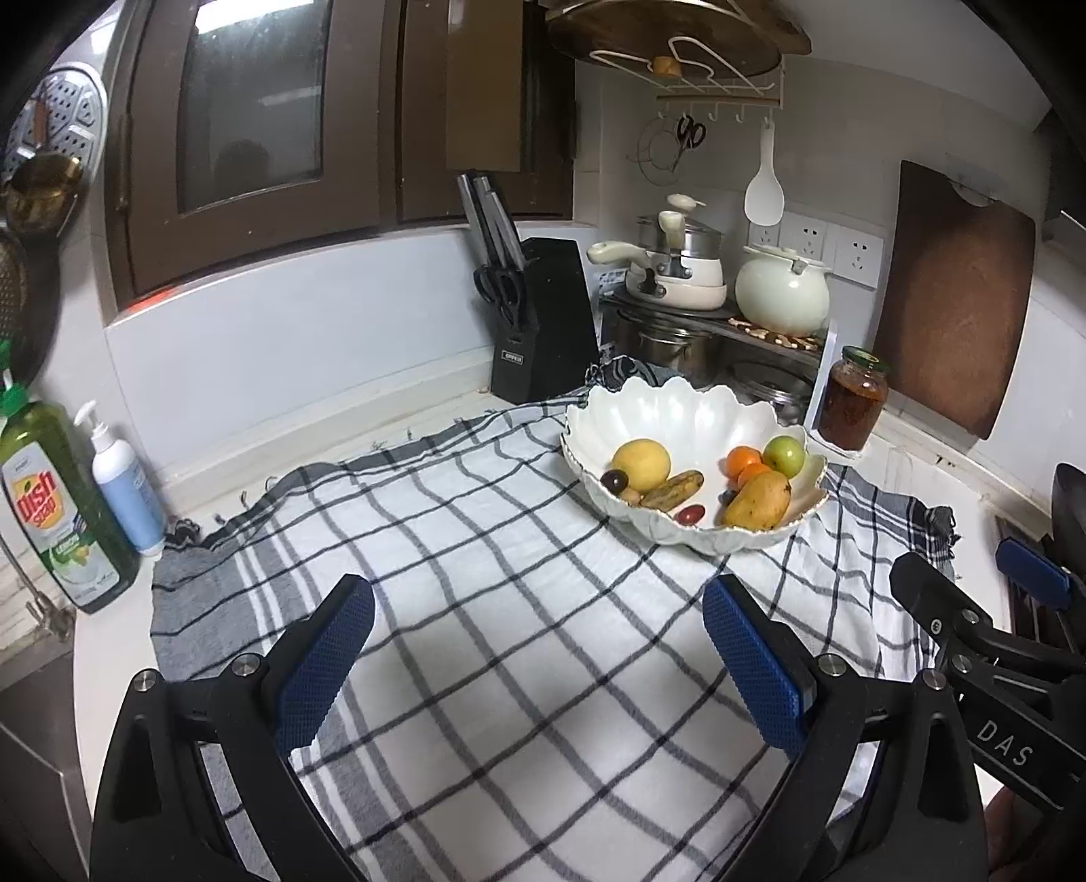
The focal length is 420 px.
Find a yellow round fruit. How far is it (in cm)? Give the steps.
Pixel: (646, 463)
Edge pixels: (625, 444), (661, 483)
Size in the image = √((661 − 625)² + (483 − 444)²) = 53 px
True size ≈ 5.3 cm
Depth = focal length × true size / size in the image = 420 × 5.3 / 53 = 42.0 cm
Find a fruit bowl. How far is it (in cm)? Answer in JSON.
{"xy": [699, 427], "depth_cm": 50.5}
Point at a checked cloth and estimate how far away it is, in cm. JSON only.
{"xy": [537, 712], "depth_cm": 24.0}
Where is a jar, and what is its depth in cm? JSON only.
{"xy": [857, 390], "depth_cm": 46.2}
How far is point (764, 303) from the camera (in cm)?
52.5
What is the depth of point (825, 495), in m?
0.315
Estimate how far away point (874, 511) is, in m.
0.392
